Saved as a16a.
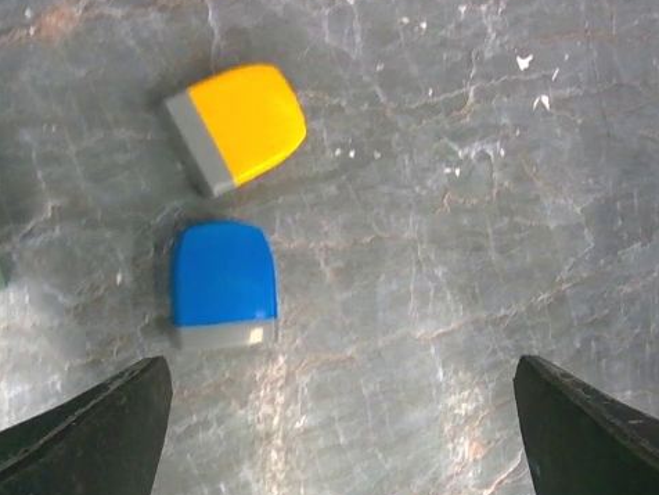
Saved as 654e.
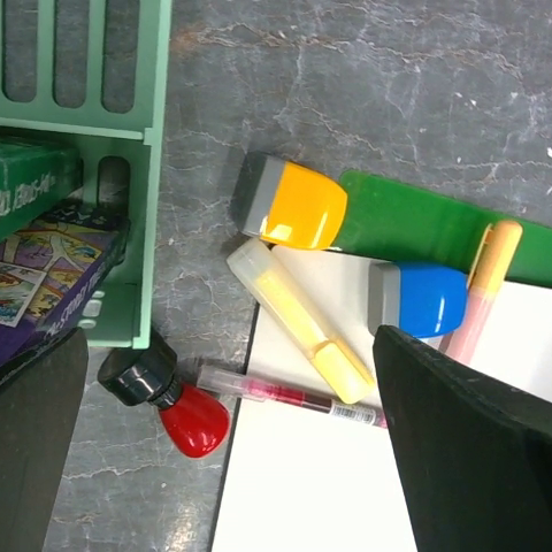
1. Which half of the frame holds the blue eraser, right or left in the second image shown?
Right
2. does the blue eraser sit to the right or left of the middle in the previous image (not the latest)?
Left
